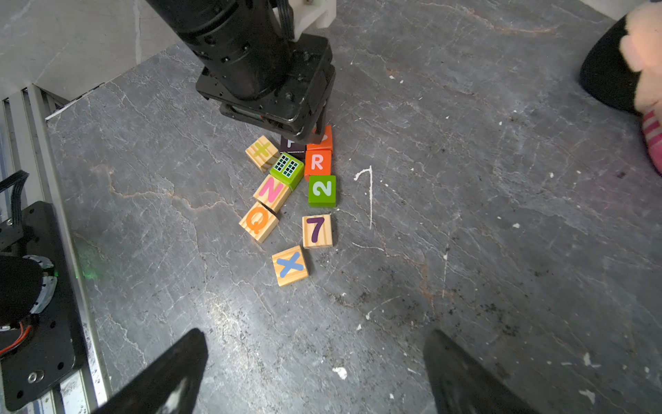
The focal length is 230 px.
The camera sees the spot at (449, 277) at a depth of 8.7 inches.
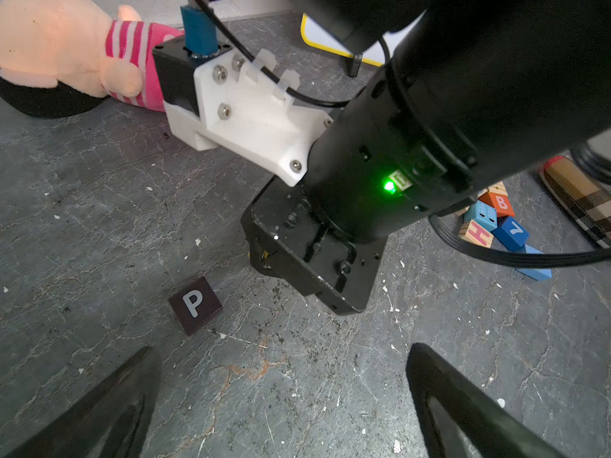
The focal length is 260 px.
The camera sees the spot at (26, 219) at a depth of 7.4 inches.
